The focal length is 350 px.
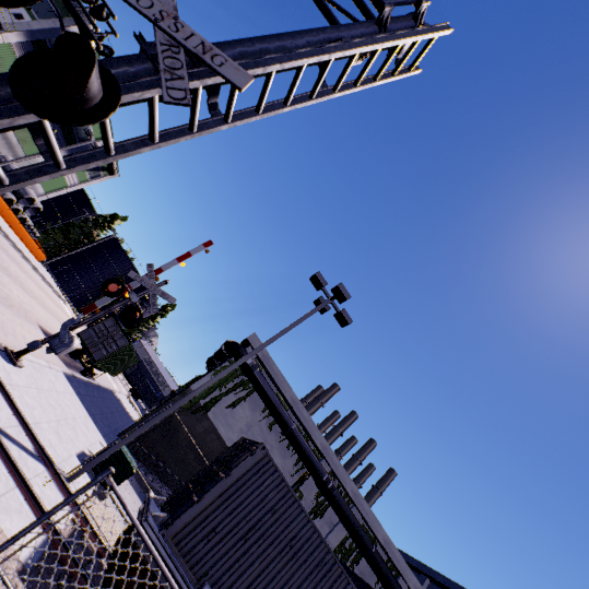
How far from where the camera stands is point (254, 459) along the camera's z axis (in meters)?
8.49

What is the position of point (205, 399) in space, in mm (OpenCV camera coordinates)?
(-6133, 7318, 25313)

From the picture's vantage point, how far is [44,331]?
22.1m

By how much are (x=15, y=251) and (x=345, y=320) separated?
33491 mm

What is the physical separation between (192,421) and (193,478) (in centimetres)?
1544

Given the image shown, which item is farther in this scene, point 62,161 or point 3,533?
point 3,533

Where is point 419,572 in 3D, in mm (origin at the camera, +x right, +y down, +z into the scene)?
(13386, 29496, 37740)

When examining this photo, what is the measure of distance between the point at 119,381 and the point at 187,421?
4680 cm

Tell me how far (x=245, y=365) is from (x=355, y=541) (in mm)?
14320

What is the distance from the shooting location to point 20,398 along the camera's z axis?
33.3 ft

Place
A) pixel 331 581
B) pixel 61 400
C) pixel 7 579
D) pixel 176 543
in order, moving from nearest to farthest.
pixel 7 579, pixel 176 543, pixel 331 581, pixel 61 400

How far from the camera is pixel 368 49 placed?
4.56m

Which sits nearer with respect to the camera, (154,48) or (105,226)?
(154,48)

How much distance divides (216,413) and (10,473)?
61.6 feet

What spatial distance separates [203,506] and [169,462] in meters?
17.9

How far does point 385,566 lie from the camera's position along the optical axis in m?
24.7

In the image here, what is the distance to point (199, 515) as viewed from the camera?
790 cm

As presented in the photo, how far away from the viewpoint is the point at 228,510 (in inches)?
319

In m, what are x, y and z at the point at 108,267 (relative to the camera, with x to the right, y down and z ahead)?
(-34.89, -5.32, 68.20)

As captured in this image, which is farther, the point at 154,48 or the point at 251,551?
the point at 251,551

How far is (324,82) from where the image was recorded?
5.13m

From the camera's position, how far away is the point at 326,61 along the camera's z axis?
441cm

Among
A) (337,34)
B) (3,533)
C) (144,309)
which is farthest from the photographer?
(144,309)
